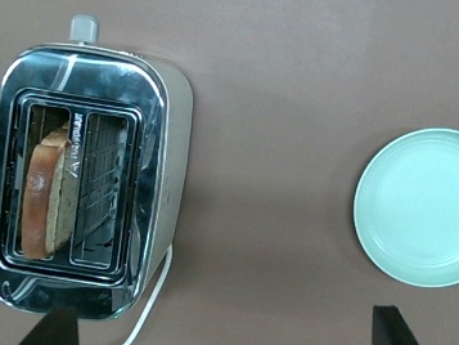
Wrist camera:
Reaching the toaster at 116,108 means the fingers travel five inches left, two inches up and eleven inches forward.
